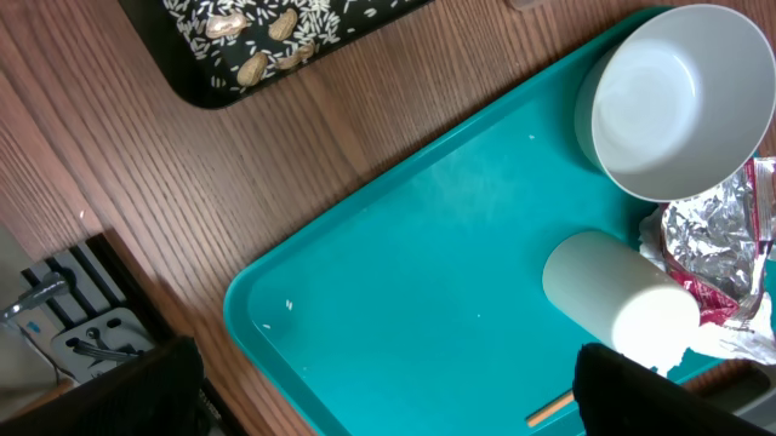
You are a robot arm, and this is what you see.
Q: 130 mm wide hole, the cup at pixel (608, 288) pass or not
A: Yes
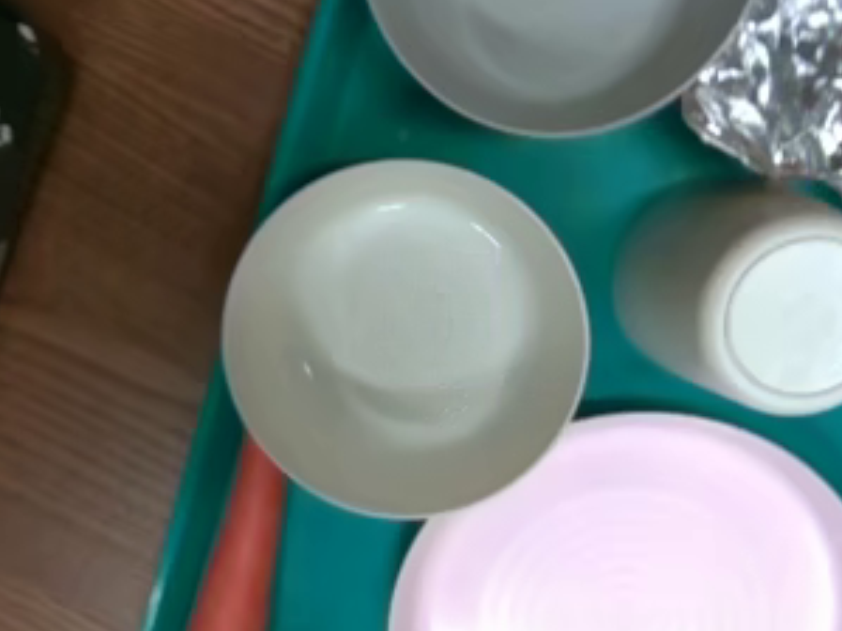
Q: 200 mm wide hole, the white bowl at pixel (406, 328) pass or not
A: Yes
